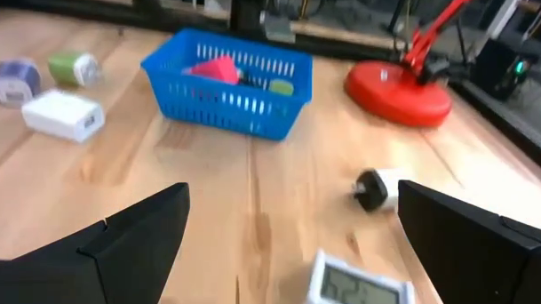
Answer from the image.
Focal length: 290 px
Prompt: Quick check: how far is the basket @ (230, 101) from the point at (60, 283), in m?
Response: My estimate is 0.224 metres.

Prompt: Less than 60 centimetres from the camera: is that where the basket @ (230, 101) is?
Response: yes

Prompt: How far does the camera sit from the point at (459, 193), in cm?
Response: That's 27.9 centimetres.

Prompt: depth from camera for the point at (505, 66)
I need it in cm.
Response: The depth is 259.1 centimetres.

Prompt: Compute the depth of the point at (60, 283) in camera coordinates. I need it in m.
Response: Looks like 0.050 metres.

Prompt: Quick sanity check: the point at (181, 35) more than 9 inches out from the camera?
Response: yes

